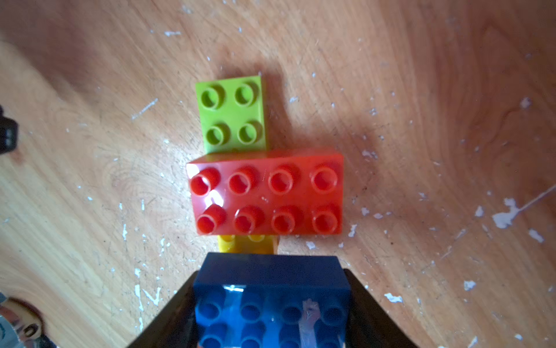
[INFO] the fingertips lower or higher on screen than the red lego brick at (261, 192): lower
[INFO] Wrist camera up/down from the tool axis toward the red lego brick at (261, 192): up
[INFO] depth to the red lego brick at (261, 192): 8.0 centimetres
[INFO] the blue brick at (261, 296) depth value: 7.1 centimetres
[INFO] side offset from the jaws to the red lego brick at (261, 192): left 0.5 centimetres
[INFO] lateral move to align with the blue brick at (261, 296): left 0.4 centimetres
